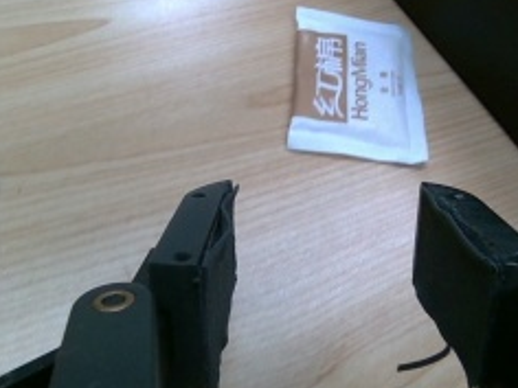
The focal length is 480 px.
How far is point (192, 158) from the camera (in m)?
0.15
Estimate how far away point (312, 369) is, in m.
0.13
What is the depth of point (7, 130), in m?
0.15
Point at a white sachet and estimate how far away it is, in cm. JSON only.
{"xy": [358, 117], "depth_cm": 17.1}
